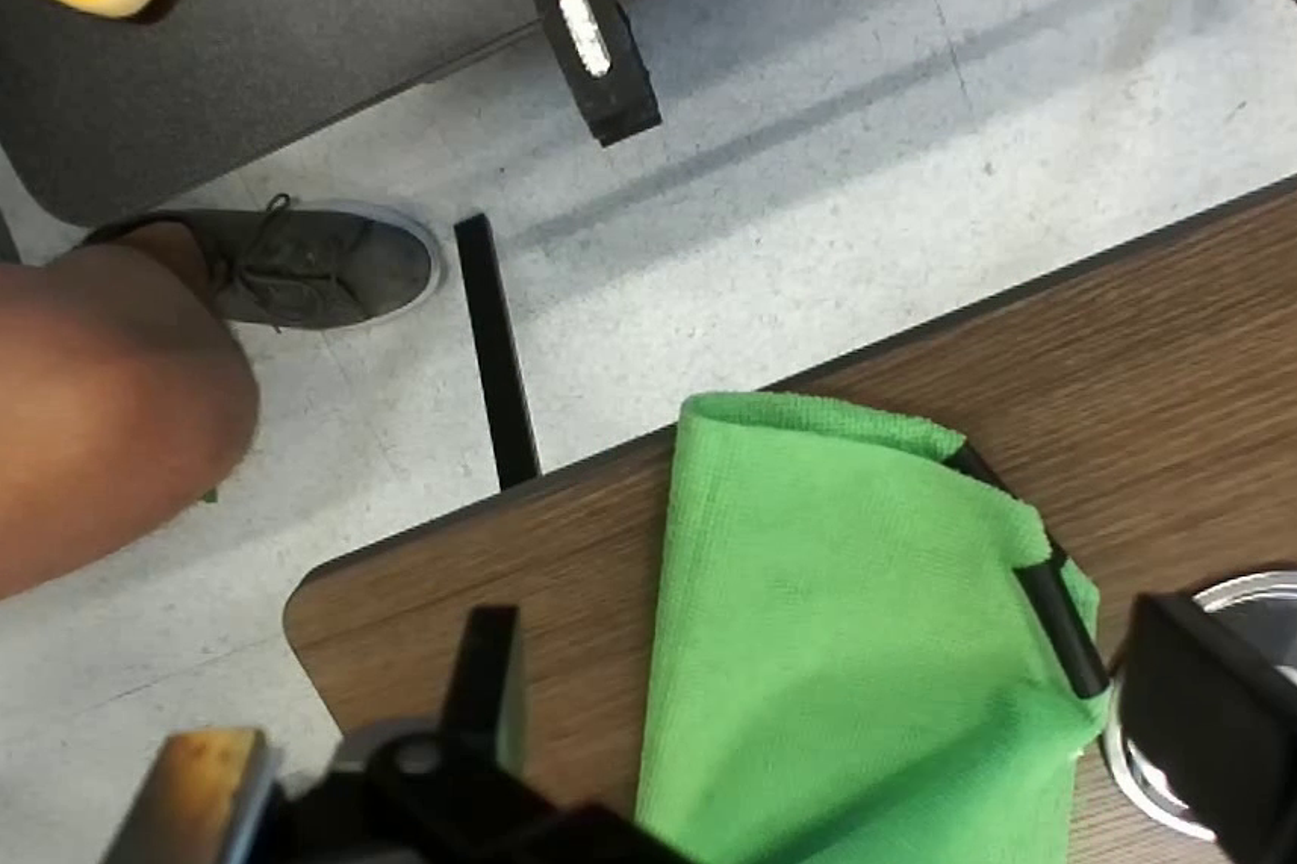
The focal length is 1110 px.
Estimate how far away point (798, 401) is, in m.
0.331
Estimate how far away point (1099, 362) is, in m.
0.323
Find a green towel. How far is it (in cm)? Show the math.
Position in the image: (866, 736)
Edge pixels: (656, 633), (1064, 677)
Span in pixels = sqrt((1064 - 656)^2 + (677 - 633)^2) = 410 px
Physical span ≈ 13.2 cm
Depth = focal length * physical span / span in pixels = 1110 * 13.2 / 410 = 35.7 cm
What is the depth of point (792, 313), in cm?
101.2
